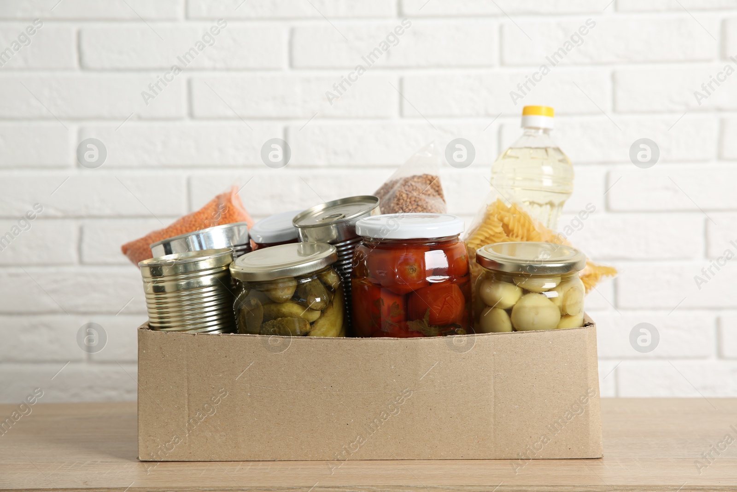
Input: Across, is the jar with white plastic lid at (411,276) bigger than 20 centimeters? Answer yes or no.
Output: no
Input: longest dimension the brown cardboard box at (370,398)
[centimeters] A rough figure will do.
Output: 34 centimeters
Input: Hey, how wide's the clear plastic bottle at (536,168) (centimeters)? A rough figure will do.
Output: 8 centimeters
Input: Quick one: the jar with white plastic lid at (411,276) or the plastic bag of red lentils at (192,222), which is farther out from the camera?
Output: the plastic bag of red lentils
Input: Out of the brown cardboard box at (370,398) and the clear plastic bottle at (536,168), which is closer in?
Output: the brown cardboard box
